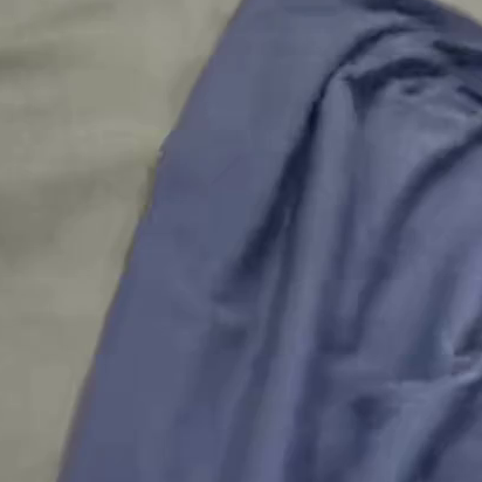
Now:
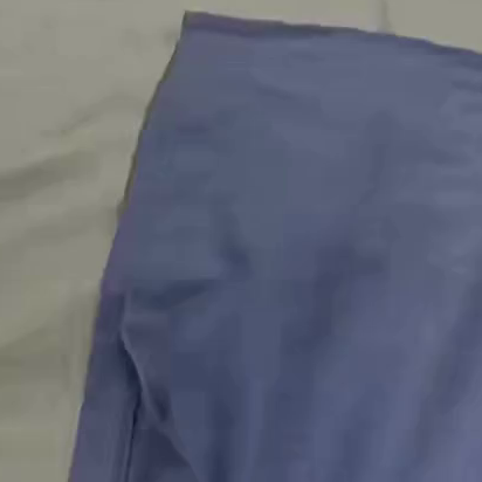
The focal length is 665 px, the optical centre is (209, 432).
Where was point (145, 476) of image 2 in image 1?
moved
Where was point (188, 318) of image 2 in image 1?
moved
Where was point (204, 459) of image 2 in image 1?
moved
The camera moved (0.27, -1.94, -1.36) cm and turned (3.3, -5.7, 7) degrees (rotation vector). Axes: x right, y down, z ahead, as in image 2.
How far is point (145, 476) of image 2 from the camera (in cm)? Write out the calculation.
Match in image 1: it moved, so can't triangulate
Depth by eye ≈ 21.6 cm
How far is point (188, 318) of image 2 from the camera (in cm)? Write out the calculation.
Match in image 1: it moved, so can't triangulate
Depth by eye ≈ 24.9 cm
